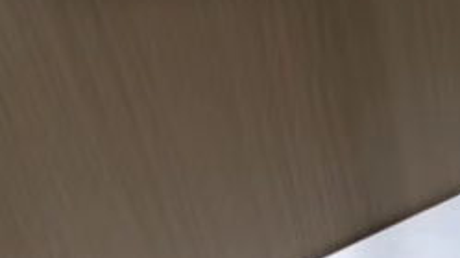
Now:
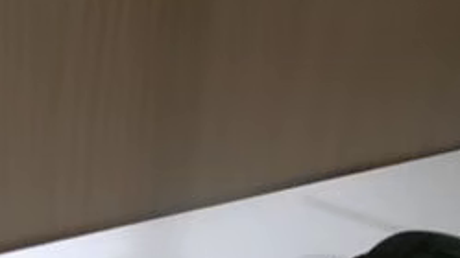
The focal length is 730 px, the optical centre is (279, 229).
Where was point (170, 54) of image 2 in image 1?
[341, 59]
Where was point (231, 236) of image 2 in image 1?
[458, 230]
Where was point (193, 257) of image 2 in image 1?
out of view
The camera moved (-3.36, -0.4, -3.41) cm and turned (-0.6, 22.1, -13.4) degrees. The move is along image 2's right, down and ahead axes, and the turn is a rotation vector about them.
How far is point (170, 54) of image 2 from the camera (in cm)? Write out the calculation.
In image 1: (341, 59)
Lens distortion: small
Without the rotation = (341, 59) rotated by (0.6, -22.1, 13.4) degrees = (96, 31)
Shift in x = 96 - 170 = -74 px
Pixels from centre = 96 - 279 = -183 px
Depth = (focal length * move right - pixels from centre * move ahead) / shift = (730 * (-3.36) - (-183) * (-3.41)) / (-74) = (-2452.8 - 624.03) / (-74) = -3076.83 / (-74) = 41.6 cm
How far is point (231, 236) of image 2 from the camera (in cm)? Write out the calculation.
In image 1: (458, 230)
Lens distortion: small
Without the rotation = (458, 230) rotated by (0.6, -22.1, 13.4) degrees = (171, 230)
Shift in x = 171 - 231 = -60 px
Pixels from centre = 171 - 279 = -108 px
Depth = (focal length * move right - pixels from centre * move ahead) / shift = (730 * (-3.36) - (-108) * (-3.41)) / (-60) = (-2452.8 - 368.28) / (-60) = -2821.08 / (-60) = 47.0 cm
